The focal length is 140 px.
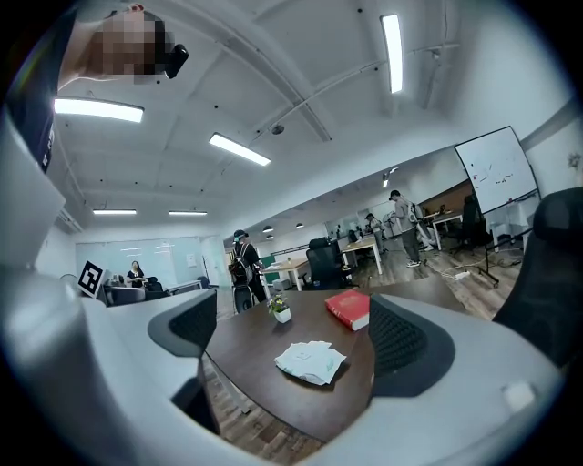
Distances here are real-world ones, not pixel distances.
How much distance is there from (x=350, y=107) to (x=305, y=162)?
66.45 inches

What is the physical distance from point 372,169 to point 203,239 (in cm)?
621.5

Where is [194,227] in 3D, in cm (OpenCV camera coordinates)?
(-382.6, 1.6, 480.4)

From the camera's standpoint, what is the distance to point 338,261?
2.29 meters

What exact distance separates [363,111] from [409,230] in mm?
2818

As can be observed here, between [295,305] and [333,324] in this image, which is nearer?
[333,324]

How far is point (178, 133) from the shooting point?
1939mm

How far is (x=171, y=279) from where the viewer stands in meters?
3.59

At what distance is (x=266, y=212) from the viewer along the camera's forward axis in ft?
13.95

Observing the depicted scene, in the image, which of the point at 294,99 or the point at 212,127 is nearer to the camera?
the point at 294,99

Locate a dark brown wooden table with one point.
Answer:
[243, 354]

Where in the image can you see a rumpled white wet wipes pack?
(311, 361)

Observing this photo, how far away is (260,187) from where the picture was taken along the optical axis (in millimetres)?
4336

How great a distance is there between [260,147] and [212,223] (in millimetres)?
3966

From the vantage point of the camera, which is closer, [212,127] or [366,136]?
[212,127]

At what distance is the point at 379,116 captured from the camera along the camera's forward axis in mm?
2336

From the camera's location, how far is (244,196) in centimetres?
479.9

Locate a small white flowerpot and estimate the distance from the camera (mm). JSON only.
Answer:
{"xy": [282, 313], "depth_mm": 647}

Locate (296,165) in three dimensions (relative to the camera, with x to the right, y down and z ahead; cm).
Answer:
(14.0, -171.3, 358.8)

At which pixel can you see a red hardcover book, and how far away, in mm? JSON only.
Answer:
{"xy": [348, 309], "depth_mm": 526}

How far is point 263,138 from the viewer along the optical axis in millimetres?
2816
